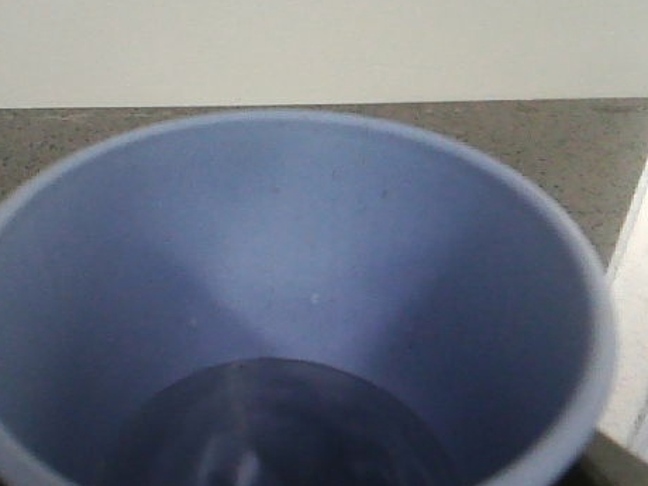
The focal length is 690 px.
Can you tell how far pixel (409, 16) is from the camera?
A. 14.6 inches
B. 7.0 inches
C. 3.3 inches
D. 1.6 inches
A
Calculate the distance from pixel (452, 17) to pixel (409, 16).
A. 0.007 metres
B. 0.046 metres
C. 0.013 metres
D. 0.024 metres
D
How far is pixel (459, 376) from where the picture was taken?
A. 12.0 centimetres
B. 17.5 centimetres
A
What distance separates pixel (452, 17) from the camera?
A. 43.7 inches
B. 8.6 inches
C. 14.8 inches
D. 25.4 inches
C
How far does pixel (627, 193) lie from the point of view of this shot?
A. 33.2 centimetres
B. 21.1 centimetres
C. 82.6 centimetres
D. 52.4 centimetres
A
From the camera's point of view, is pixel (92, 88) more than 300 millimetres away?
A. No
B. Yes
B
